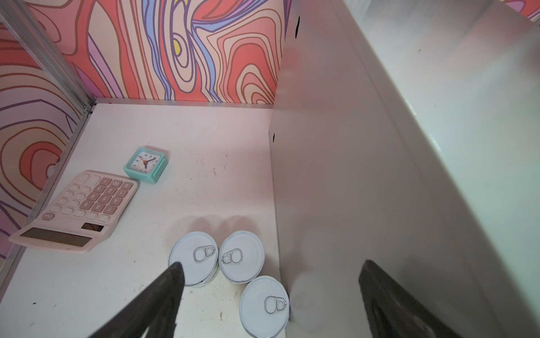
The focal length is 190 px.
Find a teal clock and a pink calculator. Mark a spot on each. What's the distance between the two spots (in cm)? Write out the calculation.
Teal clock: pixel (145, 166), depth ≈ 40.1 cm
Pink calculator: pixel (77, 221), depth ≈ 33.3 cm
Difference across the image ≈ 11.7 cm
Depth difference = 40.1 − 33.3 = 6.8 cm
Distance = √(difference across the image² + depth difference²) = √(11.7² + 6.8²) = 13.5 cm
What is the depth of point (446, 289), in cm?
6.8
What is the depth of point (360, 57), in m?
0.120
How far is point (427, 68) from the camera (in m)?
0.109
